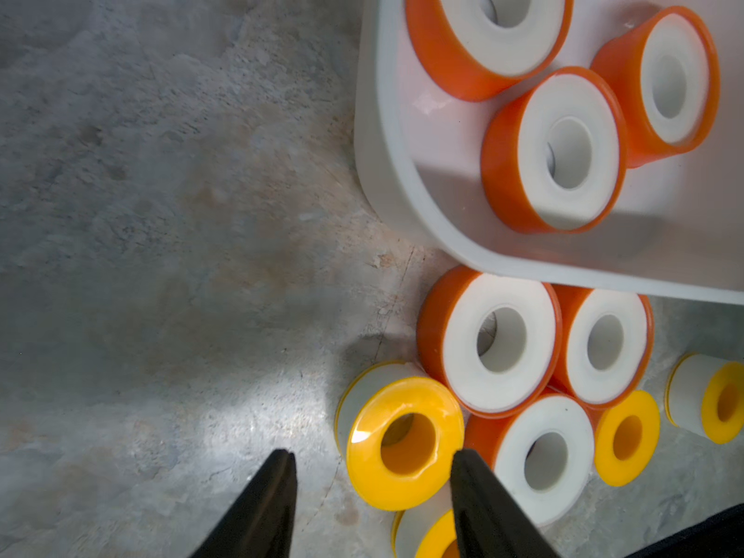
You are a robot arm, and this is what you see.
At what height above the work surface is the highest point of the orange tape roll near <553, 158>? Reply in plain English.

It reaches 3.2cm.

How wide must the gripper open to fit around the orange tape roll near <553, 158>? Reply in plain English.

7.6cm or so.

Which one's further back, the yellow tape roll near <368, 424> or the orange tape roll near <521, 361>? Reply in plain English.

The orange tape roll, by depth.

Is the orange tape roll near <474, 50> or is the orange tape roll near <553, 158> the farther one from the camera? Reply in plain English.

It would be the orange tape roll near <553, 158>.

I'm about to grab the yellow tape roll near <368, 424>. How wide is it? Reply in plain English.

Close to 5.8cm.

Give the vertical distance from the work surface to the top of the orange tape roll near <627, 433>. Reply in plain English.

Its top is 3.6cm up.

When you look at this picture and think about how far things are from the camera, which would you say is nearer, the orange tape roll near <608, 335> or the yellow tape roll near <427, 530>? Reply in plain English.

The yellow tape roll sits closer.

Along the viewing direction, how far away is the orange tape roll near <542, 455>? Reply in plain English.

That's 18.0cm.

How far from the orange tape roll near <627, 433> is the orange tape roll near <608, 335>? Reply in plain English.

Close to 6.3cm.

